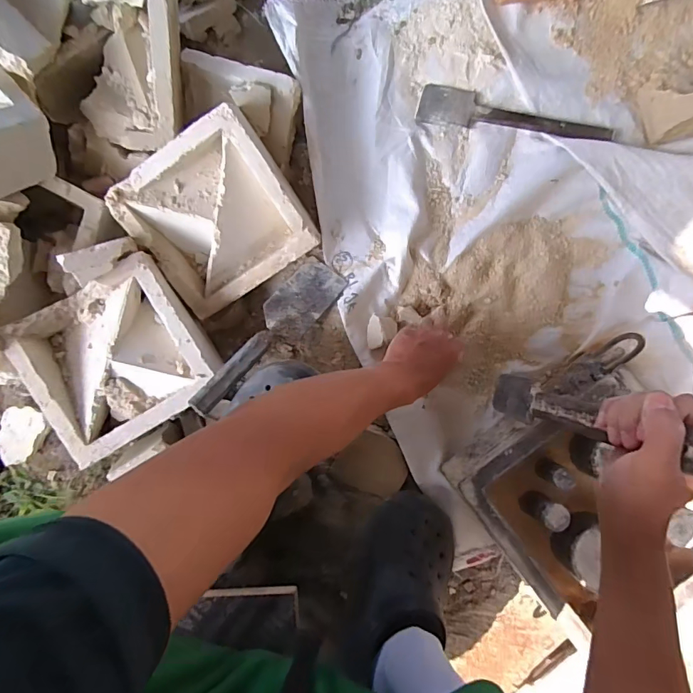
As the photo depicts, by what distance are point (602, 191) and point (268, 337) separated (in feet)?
1.664

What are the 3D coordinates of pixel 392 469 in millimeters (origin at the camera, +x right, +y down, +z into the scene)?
(64, 170, 615)

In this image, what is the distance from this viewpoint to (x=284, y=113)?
0.598m

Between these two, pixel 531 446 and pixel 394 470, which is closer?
pixel 531 446

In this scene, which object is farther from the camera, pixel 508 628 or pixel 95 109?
pixel 508 628

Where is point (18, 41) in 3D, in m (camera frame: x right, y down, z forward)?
(-0.353, -0.329, 0.468)

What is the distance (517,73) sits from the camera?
628mm

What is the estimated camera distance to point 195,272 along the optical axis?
0.606m

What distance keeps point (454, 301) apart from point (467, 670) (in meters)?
0.505

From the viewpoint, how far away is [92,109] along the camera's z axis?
1.806 ft

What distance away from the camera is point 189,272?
1.955 ft

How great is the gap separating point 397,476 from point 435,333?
0.701 feet

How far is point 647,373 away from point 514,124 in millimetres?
399

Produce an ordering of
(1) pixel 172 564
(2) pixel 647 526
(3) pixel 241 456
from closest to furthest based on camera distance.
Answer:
(1) pixel 172 564 → (3) pixel 241 456 → (2) pixel 647 526

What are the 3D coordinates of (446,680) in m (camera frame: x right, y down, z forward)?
(0.093, 0.311, 0.417)

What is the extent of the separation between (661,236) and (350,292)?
1.418ft

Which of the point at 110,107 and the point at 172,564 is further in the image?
the point at 110,107

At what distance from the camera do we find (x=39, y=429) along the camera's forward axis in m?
0.614

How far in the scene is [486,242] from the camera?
61.9 cm

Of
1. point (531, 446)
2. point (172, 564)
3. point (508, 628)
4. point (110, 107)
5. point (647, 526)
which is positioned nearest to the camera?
point (172, 564)

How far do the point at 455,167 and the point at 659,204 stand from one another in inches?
10.97

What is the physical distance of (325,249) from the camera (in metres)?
0.639

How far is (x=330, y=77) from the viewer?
25.16 inches
